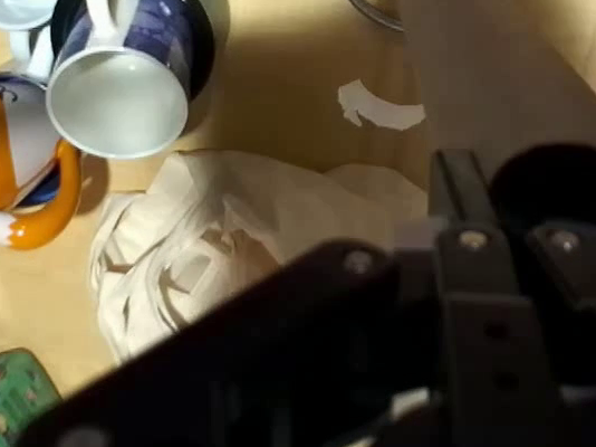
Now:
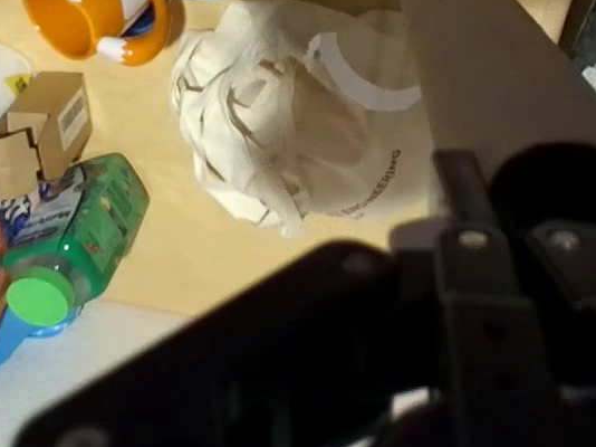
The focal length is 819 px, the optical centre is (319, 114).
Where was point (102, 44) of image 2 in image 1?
out of view
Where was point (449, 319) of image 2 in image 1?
on the gripper
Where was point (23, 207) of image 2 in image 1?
out of view
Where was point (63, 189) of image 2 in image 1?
out of view
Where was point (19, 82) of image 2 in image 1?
out of view
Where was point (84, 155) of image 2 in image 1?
out of view
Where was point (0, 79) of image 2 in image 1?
out of view
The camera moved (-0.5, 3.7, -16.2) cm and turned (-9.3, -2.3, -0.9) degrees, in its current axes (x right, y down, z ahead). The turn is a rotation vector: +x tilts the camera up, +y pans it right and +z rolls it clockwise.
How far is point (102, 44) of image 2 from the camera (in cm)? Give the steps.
Same point in image 1: out of view, so can't triangulate
Depth ≈ 65.6 cm
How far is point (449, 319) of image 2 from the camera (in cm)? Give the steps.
Same point in image 1: it moves with the camera, so can't triangulate
Depth ≈ 10.0 cm
